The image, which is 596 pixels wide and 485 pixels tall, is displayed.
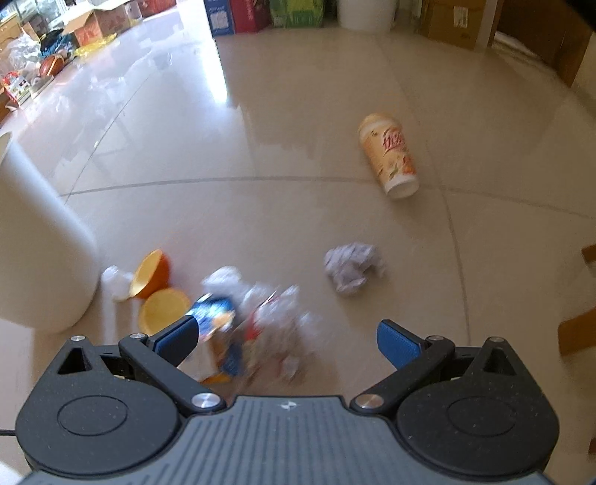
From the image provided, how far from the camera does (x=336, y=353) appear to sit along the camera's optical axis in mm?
340

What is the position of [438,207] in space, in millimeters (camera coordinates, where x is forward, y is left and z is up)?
(426, -261, 78)

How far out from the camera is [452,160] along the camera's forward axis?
0.473 meters

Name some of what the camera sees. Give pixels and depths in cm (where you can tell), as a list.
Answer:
- small white wad (115, 283): 36.3 cm
- crumpled paper ball (352, 267): 36.0 cm
- crinkled plastic snack wrapper (257, 320)
- white bin (37, 243)
- paper cup (389, 155): 41.3 cm

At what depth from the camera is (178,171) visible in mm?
503

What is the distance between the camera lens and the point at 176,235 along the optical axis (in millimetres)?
437

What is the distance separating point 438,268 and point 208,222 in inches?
14.66

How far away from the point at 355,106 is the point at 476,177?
0.312 metres

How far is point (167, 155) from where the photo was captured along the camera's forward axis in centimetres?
52.9

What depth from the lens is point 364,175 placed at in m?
0.464

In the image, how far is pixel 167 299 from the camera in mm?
329

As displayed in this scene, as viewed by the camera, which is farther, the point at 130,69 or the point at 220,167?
the point at 130,69

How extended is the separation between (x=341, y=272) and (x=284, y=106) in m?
0.422

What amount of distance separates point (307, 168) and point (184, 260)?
26.4 centimetres

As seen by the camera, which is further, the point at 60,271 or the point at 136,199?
the point at 136,199

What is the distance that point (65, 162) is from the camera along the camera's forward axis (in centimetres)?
58.6

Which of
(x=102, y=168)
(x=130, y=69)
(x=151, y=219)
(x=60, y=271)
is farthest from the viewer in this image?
(x=130, y=69)

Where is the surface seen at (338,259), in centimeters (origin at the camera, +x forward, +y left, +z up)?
(36.6, -6.8, -0.9)
